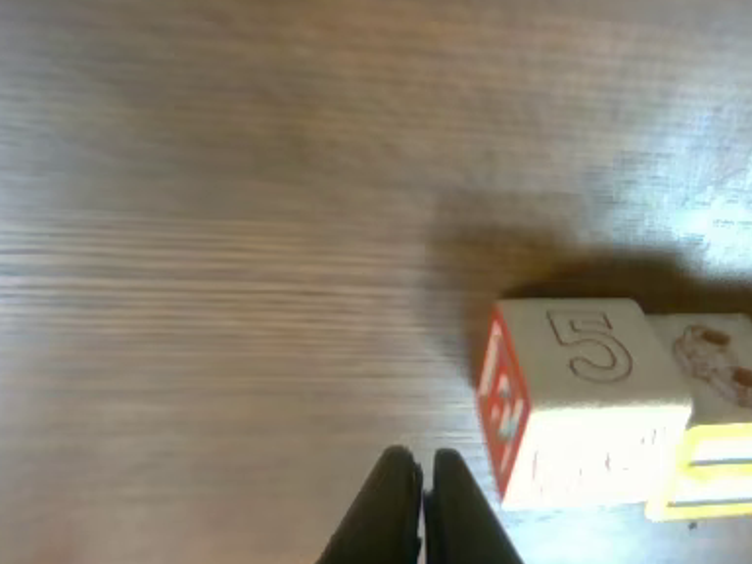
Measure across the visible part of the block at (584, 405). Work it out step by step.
Real span ≈ 3.7 cm
Edges: (584, 300), (584, 504)
Span in pixels = 504 - 300 = 204 px
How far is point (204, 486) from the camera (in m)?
0.145
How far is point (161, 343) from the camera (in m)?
0.118
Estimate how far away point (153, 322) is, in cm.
11.5
